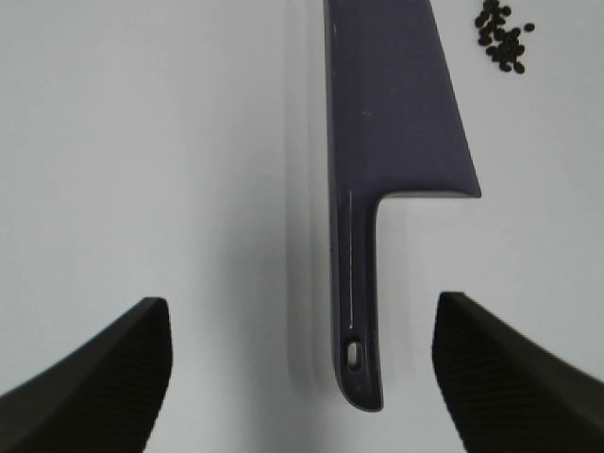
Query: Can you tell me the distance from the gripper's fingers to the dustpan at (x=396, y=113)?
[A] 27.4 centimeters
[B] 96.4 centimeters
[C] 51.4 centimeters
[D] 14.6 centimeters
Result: A
